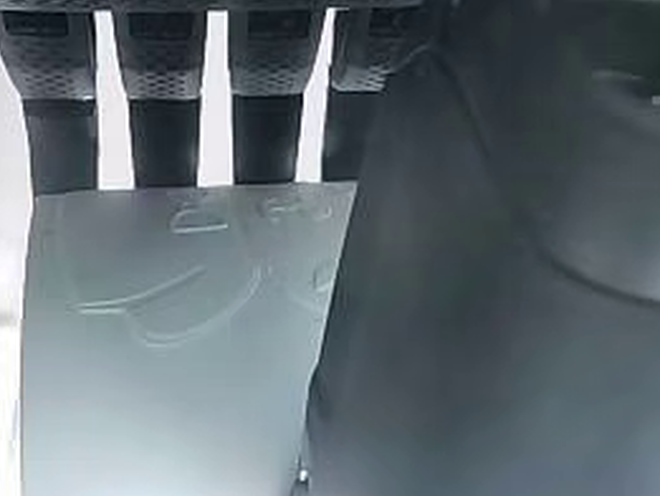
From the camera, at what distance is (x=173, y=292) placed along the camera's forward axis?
12.7cm

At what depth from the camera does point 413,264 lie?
71mm

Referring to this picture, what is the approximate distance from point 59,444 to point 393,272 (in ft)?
0.206

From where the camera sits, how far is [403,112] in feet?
0.228

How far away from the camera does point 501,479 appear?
74 millimetres

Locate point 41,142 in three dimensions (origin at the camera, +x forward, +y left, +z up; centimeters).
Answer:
(14.4, 5.7, 2.0)

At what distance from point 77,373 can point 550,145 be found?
0.271 ft

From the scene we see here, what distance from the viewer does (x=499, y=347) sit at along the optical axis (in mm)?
68

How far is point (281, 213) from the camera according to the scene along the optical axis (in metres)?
0.139

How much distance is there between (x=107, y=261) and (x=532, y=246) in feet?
0.281

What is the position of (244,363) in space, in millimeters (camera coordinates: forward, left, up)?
(120, 13, -17)

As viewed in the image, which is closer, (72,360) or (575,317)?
(575,317)

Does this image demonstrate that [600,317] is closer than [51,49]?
Yes

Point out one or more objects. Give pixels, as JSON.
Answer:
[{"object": "cup", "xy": [175, 370]}]

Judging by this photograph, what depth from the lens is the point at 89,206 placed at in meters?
0.135

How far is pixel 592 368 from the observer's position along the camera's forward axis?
67 mm

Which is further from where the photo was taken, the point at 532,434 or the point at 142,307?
the point at 142,307
